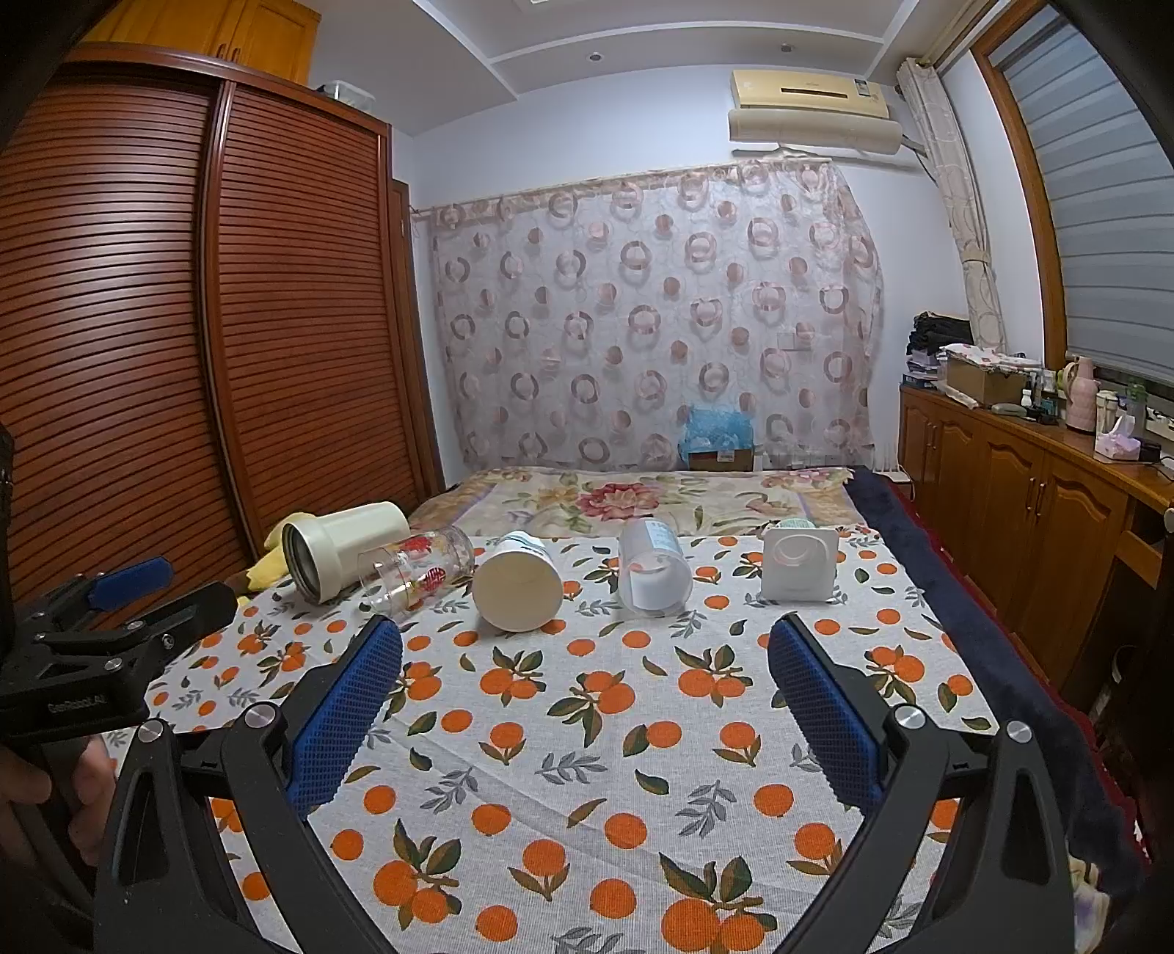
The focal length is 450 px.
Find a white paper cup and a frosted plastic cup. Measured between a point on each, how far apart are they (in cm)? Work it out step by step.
White paper cup: at (515, 581), depth ≈ 34.3 cm
Frosted plastic cup: at (654, 571), depth ≈ 35.0 cm
Offset in the image plane ≈ 10.8 cm
Depth offset = 35.0 - 34.3 = 0.7 cm
Total distance = sqrt(offset in the image plane^2 + depth offset^2) = sqrt(10.8^2 + 0.7^2) = 10.8 cm
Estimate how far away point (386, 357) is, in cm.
133.9
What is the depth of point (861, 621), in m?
0.298
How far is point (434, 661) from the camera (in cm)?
32.3
